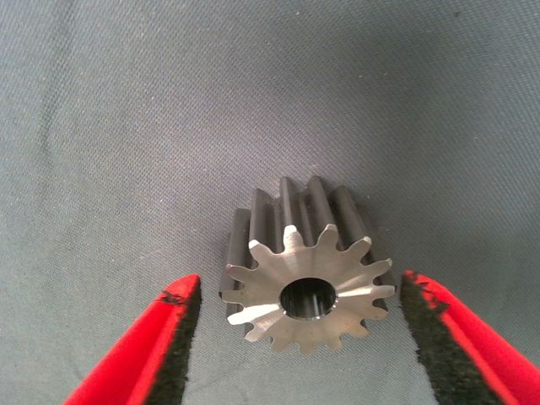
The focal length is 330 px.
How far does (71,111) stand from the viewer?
0.09 meters

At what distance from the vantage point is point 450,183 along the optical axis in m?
0.11

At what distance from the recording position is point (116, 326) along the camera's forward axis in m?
0.13

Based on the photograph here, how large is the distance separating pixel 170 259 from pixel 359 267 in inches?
2.67

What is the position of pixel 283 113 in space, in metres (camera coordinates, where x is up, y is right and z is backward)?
(0.024, 0.002, -0.093)

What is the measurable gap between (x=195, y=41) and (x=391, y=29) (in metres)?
0.05

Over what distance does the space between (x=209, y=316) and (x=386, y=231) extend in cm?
7.8

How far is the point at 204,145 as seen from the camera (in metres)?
0.10

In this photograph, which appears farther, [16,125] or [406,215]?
[406,215]

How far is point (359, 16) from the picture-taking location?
83mm

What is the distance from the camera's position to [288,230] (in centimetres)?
7.8

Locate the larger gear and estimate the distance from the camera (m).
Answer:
(308, 270), 0.081 m

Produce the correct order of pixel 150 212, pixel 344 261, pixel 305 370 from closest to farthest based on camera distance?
pixel 344 261
pixel 150 212
pixel 305 370

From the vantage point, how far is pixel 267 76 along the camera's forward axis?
0.09 m

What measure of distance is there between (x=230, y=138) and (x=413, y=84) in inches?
2.14

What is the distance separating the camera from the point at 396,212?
110 mm

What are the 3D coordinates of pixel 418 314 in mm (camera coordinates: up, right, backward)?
(-29, 35, -79)

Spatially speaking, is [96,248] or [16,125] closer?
[16,125]
